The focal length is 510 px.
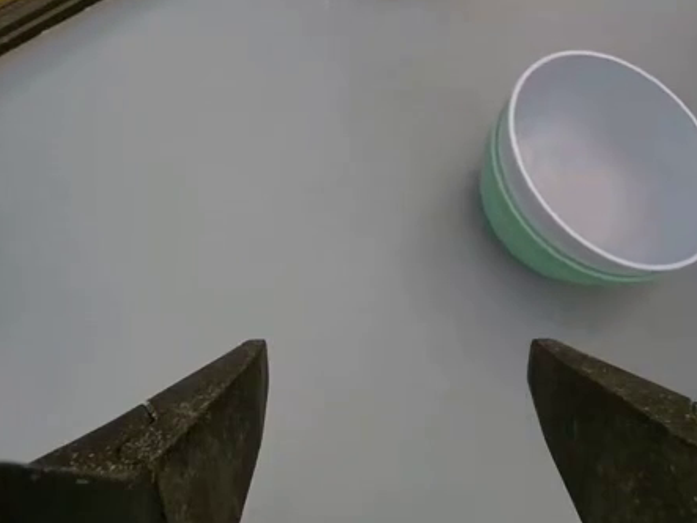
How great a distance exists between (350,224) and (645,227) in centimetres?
20.5

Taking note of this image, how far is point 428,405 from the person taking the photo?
32.6 cm

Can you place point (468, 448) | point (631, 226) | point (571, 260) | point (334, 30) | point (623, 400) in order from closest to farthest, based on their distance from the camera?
point (623, 400), point (571, 260), point (468, 448), point (631, 226), point (334, 30)

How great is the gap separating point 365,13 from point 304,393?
30.7 cm

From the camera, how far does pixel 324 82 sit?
391mm

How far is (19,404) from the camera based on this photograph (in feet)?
0.920

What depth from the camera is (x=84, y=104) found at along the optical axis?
1.135 feet

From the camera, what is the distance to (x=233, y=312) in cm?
32.0

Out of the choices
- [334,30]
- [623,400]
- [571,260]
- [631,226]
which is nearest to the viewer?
[623,400]

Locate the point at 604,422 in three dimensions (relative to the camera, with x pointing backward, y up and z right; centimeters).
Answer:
(-7.8, -2.5, 4.0)

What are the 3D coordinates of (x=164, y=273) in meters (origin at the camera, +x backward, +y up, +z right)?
(-0.320, -0.008, -0.115)

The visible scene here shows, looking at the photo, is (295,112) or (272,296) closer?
(272,296)

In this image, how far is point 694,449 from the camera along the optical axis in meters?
0.060

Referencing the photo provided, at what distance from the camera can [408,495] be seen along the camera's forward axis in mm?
306

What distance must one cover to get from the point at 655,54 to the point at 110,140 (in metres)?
0.483

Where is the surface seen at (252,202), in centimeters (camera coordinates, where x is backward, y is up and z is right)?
(-34.7, 4.0, -6.5)

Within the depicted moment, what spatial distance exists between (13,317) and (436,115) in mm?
320

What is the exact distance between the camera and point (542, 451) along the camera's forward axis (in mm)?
332

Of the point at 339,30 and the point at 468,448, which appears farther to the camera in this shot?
the point at 339,30

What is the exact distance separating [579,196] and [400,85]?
0.528 ft

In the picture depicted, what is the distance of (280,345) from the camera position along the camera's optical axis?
12.58 inches

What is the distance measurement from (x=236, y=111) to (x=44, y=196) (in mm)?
137

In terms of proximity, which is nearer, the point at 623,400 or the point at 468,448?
the point at 623,400
